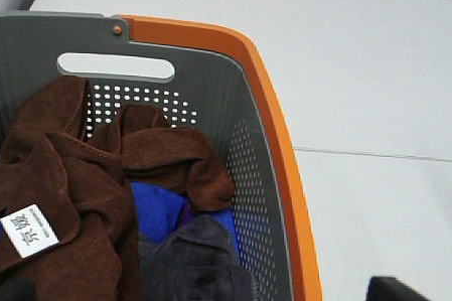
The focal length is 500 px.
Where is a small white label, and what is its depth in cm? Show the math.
Location: (31, 235)
Edges: (19, 210), (38, 250)
Apparent size = sqrt((38 - 19)^2 + (250 - 210)^2) = 44 px
True size: about 3.3 cm
Depth = focal length * true size / apparent size = 500 * 3.3 / 44 = 37.5 cm
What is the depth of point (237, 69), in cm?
47.4
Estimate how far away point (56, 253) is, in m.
0.346
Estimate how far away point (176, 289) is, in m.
0.370
